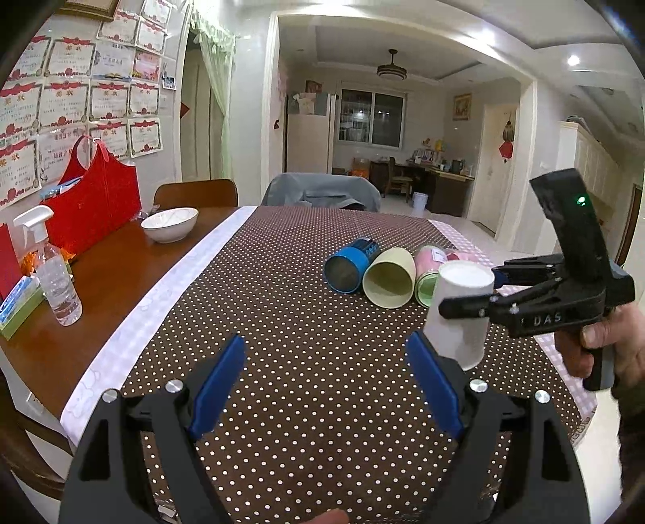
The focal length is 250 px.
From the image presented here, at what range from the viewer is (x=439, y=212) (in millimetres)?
3790

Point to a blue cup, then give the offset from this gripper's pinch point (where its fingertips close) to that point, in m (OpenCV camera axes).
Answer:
(351,266), offset (0.045, -0.042, 0.274)

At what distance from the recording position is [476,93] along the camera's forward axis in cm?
279.6

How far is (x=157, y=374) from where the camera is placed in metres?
0.23

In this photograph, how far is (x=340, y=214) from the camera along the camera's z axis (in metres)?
0.80

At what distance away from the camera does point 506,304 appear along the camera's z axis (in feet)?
0.44

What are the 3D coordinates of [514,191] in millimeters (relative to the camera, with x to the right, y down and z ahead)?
(2569, -1080, 2484)

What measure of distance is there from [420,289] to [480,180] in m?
4.06

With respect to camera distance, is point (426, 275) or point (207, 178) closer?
point (426, 275)

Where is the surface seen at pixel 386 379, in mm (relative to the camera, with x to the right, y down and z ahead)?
(73, 126, 265)

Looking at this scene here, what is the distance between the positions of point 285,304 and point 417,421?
9.98 inches

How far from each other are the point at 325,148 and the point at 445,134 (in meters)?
2.63

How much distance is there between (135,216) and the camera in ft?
2.47

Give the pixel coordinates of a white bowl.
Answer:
(169, 224)

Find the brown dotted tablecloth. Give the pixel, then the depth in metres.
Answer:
[302, 306], 0.376 metres

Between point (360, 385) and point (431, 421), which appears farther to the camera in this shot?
point (360, 385)

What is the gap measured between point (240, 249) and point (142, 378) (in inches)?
14.34

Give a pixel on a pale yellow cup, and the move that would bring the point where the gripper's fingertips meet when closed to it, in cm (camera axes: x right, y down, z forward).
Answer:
(389, 278), offset (10.9, -2.3, 27.0)

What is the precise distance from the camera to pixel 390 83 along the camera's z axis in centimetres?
378.4

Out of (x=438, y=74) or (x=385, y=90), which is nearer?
(x=438, y=74)

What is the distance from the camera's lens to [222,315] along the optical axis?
0.34 meters
